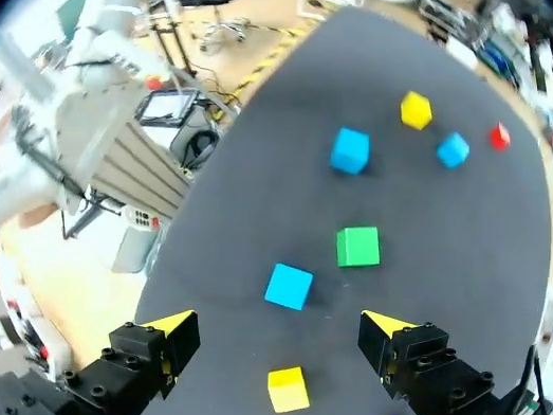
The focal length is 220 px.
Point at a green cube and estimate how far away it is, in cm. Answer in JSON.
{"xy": [358, 246], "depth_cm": 17.2}
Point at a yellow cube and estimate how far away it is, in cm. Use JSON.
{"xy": [288, 390], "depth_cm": 15.1}
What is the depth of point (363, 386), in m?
0.180
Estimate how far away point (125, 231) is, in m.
0.633
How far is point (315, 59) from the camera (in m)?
0.239
